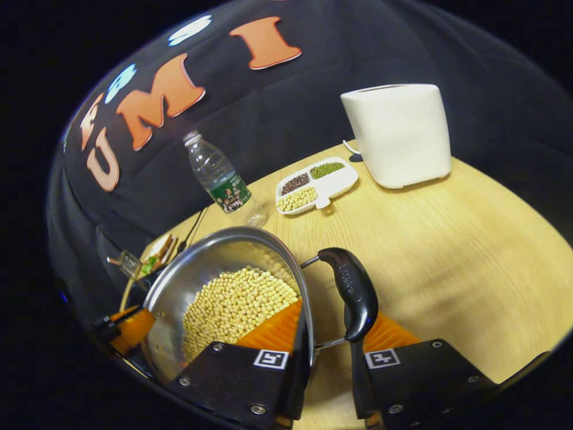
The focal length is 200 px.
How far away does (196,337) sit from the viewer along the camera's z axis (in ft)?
0.573

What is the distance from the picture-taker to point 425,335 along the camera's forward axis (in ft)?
0.286

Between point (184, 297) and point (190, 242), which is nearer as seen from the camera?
point (184, 297)

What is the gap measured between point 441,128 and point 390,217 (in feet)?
0.474

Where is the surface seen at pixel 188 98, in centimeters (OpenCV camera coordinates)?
(-33.2, -40.2, 43.0)

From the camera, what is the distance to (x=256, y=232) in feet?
0.616

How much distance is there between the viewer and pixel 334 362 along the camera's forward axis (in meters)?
0.106

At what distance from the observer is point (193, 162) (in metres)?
0.258

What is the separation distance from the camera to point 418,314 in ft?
0.346

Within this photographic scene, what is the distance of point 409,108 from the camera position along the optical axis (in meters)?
0.143

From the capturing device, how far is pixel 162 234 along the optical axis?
720mm

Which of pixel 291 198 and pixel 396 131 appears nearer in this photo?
pixel 396 131

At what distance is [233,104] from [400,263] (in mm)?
597

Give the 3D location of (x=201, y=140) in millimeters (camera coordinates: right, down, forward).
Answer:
(-135, -127, 252)

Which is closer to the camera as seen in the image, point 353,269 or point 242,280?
point 353,269

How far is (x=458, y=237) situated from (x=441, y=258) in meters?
0.034

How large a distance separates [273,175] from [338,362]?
1.641ft

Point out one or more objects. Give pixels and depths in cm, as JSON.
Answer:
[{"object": "pot", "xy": [210, 263], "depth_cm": 23.7}]
